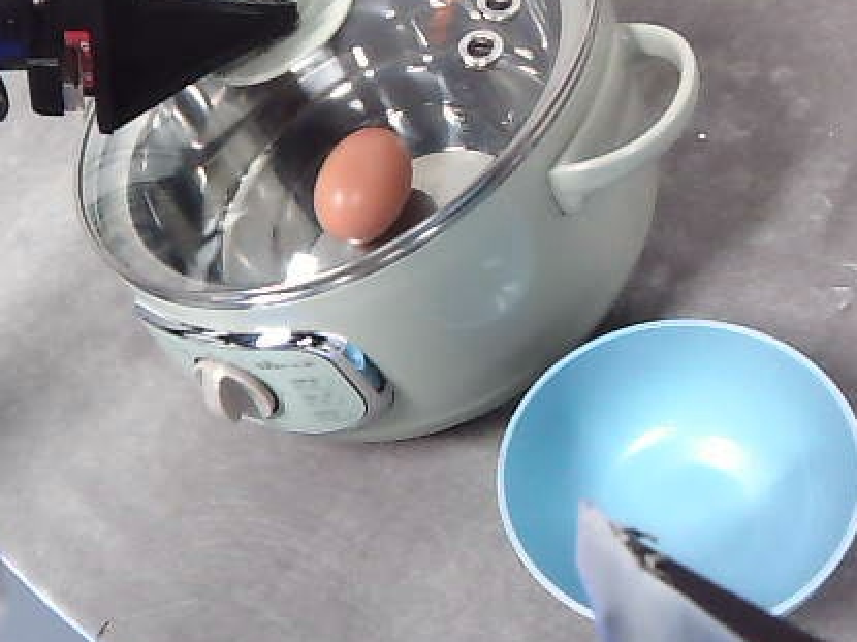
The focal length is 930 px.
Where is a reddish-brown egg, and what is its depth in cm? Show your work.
Location: (364, 184)
Edges: (331, 239), (396, 135)
Size in pixels = sqrt((396 - 331)^2 + (239 - 135)^2) = 123 px
Real size ≈ 5.7 cm
Depth = focal length * real size / size in pixels = 930 * 5.7 / 123 = 43.1 cm
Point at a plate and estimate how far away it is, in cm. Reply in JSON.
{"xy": [684, 442], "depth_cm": 36.7}
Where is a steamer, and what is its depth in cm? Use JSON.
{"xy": [486, 329], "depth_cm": 35.9}
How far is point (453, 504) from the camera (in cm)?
41.6
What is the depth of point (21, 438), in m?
0.57
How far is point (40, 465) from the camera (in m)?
0.55
